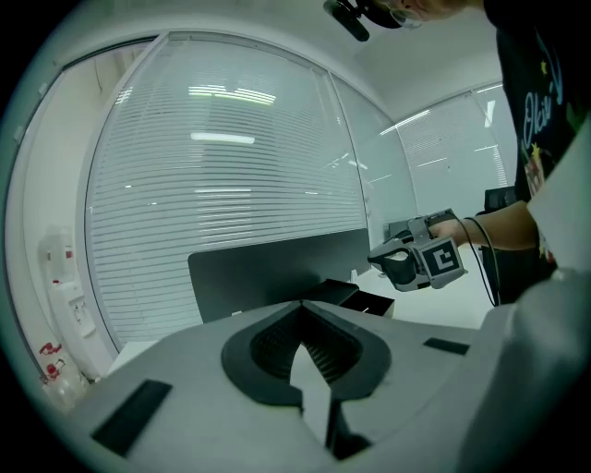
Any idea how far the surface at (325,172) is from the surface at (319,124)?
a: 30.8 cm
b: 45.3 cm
a
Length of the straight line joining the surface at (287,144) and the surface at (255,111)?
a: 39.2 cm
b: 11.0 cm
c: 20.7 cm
c
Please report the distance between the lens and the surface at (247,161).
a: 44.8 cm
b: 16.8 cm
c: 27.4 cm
a
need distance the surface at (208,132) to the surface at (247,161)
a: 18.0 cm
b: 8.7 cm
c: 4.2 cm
a
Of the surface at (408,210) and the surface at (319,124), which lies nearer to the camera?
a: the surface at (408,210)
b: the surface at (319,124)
b
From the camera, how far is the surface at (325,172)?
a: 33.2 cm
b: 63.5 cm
b
